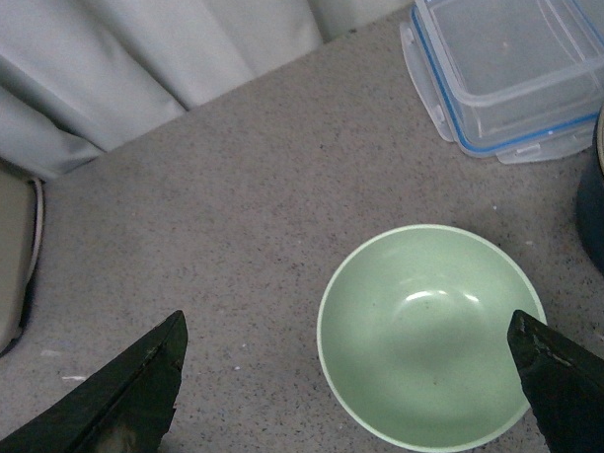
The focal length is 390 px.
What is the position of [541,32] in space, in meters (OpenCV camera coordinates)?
(0.212, -0.173, 0.345)

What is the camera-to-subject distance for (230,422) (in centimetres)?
31.3

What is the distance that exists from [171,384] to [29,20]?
41.1 cm

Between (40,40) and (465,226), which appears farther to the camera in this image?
(40,40)

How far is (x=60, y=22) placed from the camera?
369 mm

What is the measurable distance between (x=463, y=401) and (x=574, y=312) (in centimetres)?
9.4

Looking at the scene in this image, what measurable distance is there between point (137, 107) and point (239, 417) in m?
0.37

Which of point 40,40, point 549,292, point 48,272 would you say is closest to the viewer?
point 549,292

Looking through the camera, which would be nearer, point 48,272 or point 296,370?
point 296,370

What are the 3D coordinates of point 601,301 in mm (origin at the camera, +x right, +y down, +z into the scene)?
(194, 49, 248)

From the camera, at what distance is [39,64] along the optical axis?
39.5 centimetres

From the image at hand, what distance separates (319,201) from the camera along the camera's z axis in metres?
0.36

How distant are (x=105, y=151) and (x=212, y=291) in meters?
0.29

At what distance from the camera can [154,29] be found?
0.40 m

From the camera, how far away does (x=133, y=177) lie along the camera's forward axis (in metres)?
0.49

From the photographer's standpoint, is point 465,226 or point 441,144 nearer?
point 465,226

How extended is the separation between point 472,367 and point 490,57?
0.27 m

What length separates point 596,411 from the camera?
2.83 inches

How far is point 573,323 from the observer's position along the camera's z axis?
0.25 metres

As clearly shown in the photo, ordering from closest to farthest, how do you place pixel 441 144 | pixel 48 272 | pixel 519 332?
pixel 519 332 → pixel 441 144 → pixel 48 272

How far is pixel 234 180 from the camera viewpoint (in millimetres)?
417

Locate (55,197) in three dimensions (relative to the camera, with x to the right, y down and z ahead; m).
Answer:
(-0.334, -0.039, 0.534)

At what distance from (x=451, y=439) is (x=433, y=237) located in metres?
0.12
